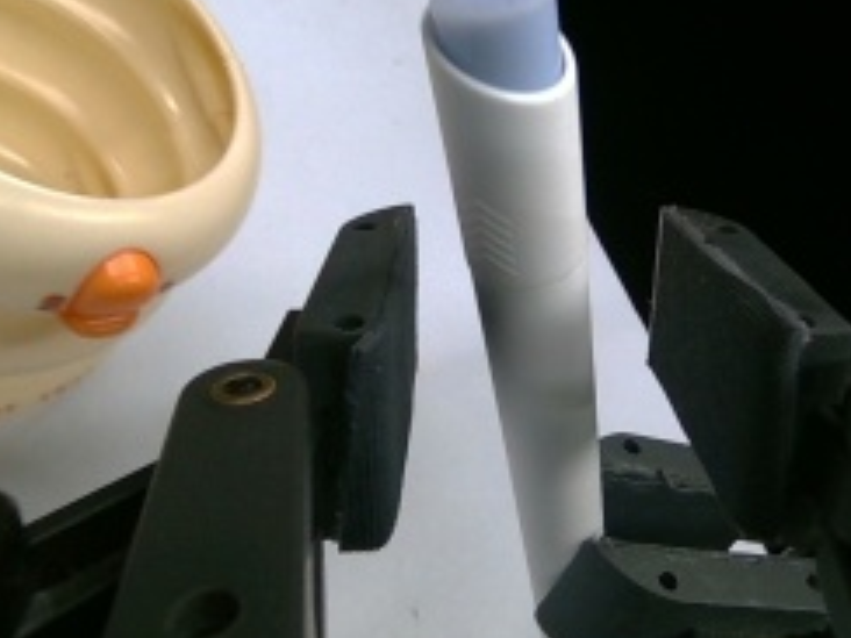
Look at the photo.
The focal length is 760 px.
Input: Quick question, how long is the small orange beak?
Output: Maybe 0.020 m.
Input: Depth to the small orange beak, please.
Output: Approximately 0.143 m.
